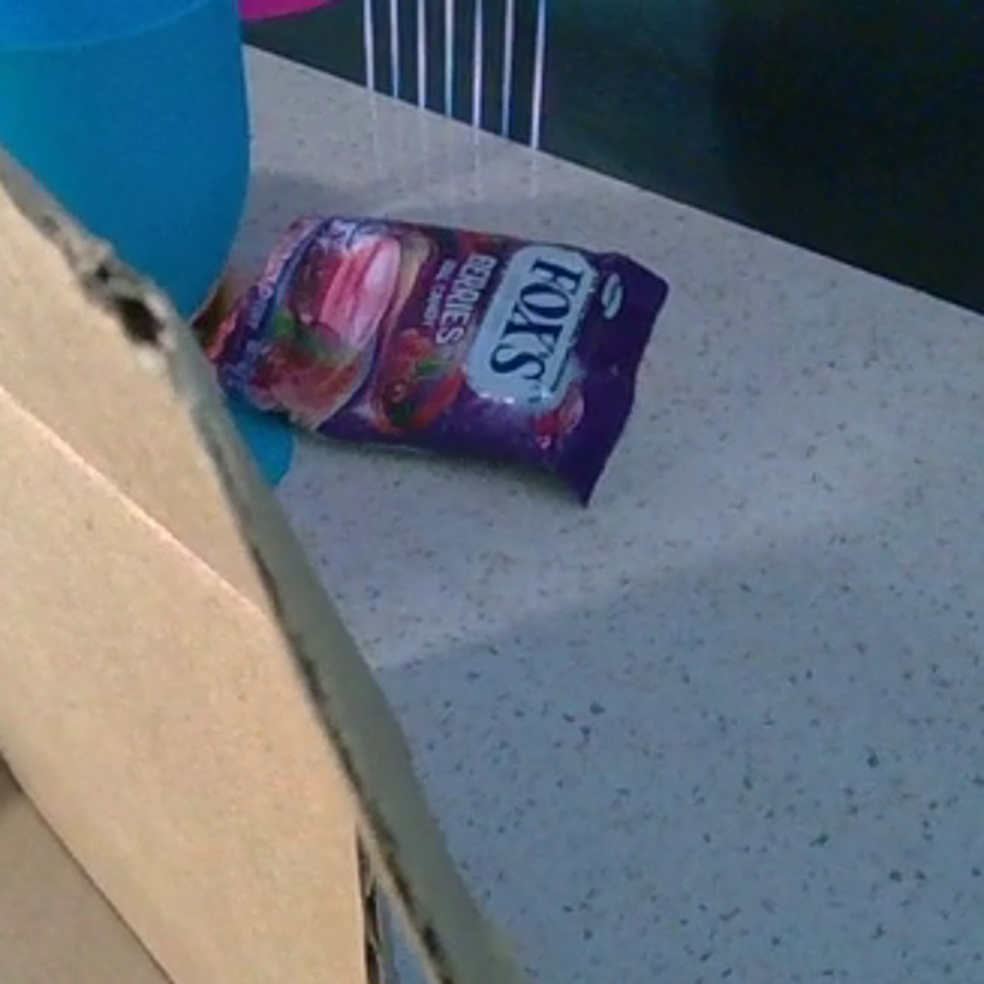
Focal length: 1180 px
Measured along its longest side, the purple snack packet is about 15.5 centimetres.
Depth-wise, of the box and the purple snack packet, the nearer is the box.
